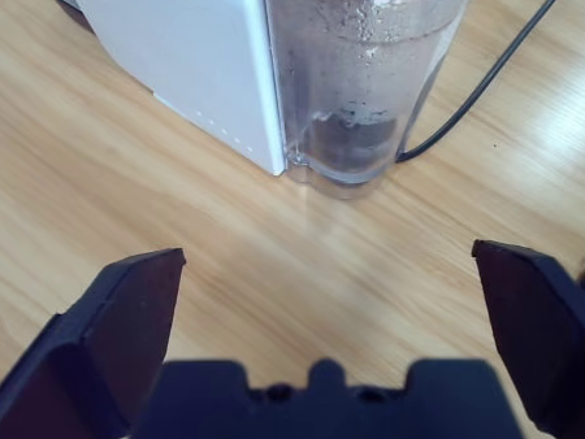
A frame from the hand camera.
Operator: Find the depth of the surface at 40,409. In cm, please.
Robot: 6.5 cm
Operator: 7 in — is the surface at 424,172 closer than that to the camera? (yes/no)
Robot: No
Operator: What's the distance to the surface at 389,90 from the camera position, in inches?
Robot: 7.5 in
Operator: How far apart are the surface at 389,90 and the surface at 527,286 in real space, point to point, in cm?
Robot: 12.9 cm
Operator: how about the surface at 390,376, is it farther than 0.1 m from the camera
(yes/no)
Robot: Yes
